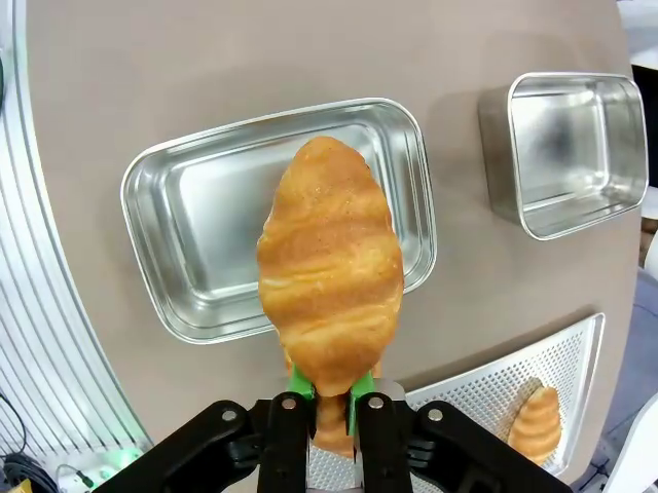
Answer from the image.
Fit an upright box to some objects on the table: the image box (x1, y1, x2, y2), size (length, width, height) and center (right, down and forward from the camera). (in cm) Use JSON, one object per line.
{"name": "shallow metal tray", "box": [479, 73, 648, 240], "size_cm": [19.1, 12.9, 5.6], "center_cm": [21.6, -8.9, 27.0]}

